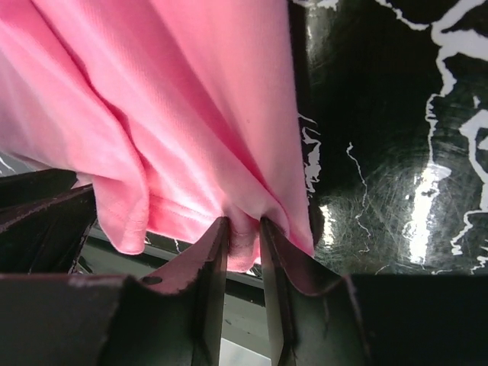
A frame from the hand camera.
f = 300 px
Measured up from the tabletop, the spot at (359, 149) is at 0.0 inches.
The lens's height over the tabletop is 3.3 inches.
